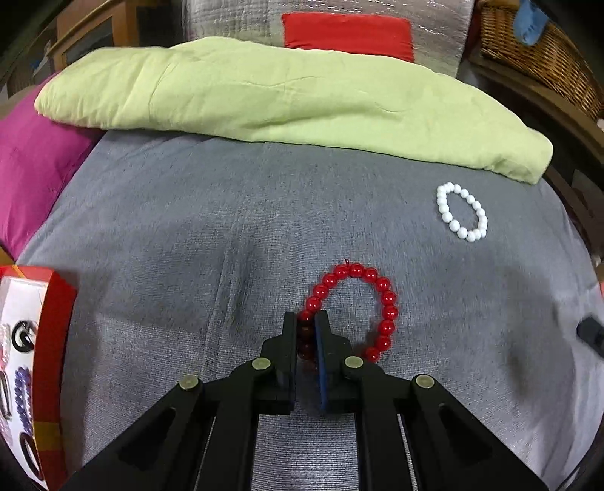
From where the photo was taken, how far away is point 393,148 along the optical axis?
0.748 feet

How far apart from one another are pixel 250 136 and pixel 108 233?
17.9 cm

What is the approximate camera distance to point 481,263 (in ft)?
0.484

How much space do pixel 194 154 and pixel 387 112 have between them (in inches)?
8.80

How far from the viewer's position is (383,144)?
22.7cm

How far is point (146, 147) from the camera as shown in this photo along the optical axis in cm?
22.7

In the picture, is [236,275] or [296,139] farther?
[296,139]

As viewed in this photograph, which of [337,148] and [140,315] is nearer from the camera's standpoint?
[140,315]

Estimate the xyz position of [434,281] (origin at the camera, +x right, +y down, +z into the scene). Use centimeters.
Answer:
(9.0, 1.5, 13.8)

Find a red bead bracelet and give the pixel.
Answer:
(385,302)

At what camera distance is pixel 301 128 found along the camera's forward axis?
22.4cm

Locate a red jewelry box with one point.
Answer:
(49, 359)

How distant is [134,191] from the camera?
18.5 cm

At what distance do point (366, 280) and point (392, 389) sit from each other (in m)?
0.079

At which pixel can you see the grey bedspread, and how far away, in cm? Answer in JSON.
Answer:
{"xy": [189, 246], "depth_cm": 15.1}

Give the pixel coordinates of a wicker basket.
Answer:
(540, 49)

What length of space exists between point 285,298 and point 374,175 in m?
0.146

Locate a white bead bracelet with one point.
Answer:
[461, 216]

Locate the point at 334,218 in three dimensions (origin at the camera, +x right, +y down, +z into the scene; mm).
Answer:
(24, -29, 167)

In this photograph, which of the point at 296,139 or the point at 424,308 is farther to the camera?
the point at 296,139

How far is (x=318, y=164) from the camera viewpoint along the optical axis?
0.682ft

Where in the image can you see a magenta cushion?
[34,170]

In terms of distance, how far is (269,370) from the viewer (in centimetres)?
7.7
